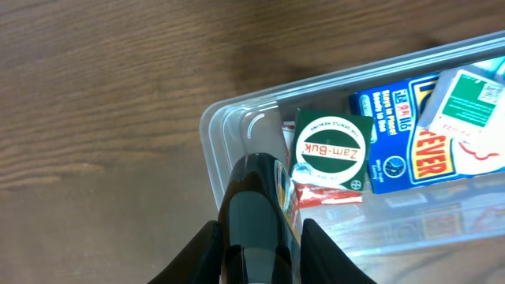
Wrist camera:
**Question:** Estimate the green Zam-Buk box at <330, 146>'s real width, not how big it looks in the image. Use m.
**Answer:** 0.06 meters

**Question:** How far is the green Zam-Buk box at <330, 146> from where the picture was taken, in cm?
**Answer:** 21 centimeters

